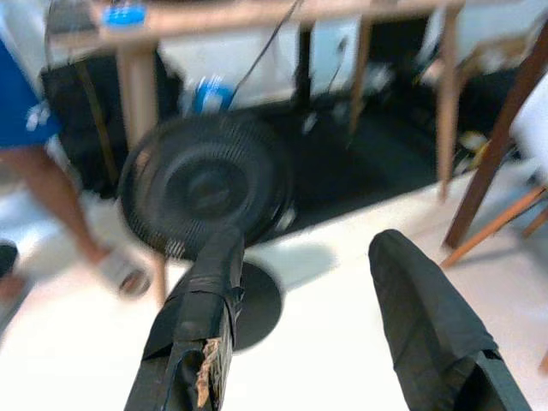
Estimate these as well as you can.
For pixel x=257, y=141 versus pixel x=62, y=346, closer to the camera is pixel x=257, y=141.
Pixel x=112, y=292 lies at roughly 1.02m from the camera.
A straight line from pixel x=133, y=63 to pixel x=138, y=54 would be 0.02m long.
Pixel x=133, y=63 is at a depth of 0.64m.
